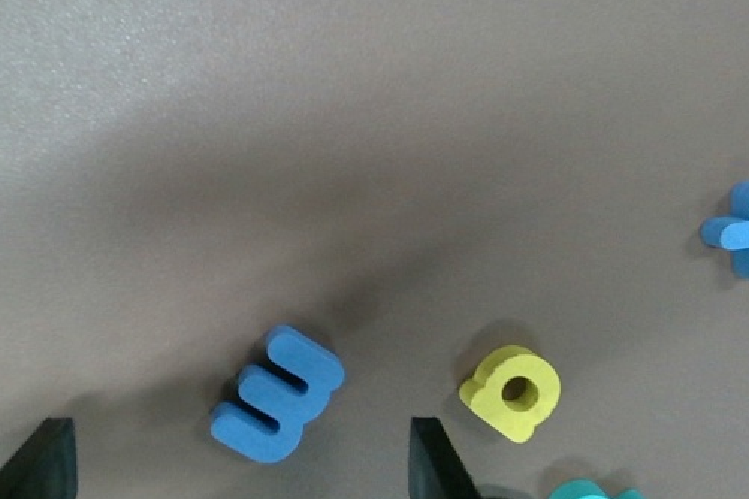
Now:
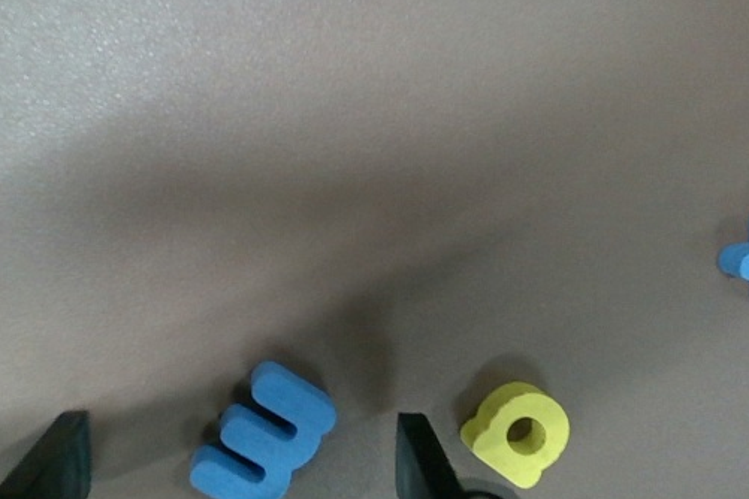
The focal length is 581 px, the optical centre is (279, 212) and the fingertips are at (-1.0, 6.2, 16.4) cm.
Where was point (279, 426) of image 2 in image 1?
[292, 383]
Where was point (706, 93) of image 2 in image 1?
[690, 78]
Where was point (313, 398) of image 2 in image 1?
[323, 358]
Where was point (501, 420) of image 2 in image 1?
[497, 379]
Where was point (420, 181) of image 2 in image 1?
[422, 160]
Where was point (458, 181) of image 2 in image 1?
[457, 160]
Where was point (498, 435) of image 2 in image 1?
[494, 393]
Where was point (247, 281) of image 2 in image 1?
[262, 253]
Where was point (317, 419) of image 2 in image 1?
[327, 377]
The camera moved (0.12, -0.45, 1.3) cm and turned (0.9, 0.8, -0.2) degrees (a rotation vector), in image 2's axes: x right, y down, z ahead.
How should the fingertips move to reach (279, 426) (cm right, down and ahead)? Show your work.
Same point in image 1: (292, 383)
Lens distortion: small
Without the rotation = (292, 383) rotated by (-0.9, -0.8, 0.2) degrees = (283, 393)
Disparity in y = 393 - 426 = -33 px
Pixels from centre = 393 - 212 = 181 px
Depth = (focal length * move down - pixels from centre * move ahead) / disparity = (581 * (-0.45) - 181 * 1.3) / (-33) = (-261.45 - 235.3) / (-33) = -496.75 / (-33) = 15.1 cm
Right of the camera = (x - centre x) * depth / focal length = (279 - 279) * 15.1 / 581 = 0.0 cm
Down from the camera = (y - centre y) * depth / focal length = (426 - 212) * 15.1 / 581 = 5.6 cm
From the fingertips = (right, down, depth) - fingertips = (0.0, 5.6, 15.1) - (-1.0, 6.2, 16.4) = (1.0, -0.6, -1.3) cm
Between the fingers? yes
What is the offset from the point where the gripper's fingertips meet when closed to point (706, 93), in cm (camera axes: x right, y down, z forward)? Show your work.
Same point in image 1: (690, 78)
Lens distortion: small
Without the rotation = (690, 78) rotated by (-0.9, -0.8, 0.2) degrees = (677, 90)
Disparity in x = 677 - 706 = -29 px
Pixels from centre = 677 - 279 = 398 px
Depth = (focal length * move right - pixels from centre * move ahead) / disparity = (581 * 0.12 - 398 * 1.3) / (-29) = (69.72 - 517.4) / (-29) = -447.68 / (-29) = 15.4 cm
Right of the camera ≈ 11.5 cm
Down from the camera ≈ -3.2 cm
From the fingertips = (right, down, depth) - fingertips = (11.5, -3.2, 15.4) - (-1.0, 6.2, 16.4) = (12.5, -9.4, -1.0) cm
Between the fingers? no
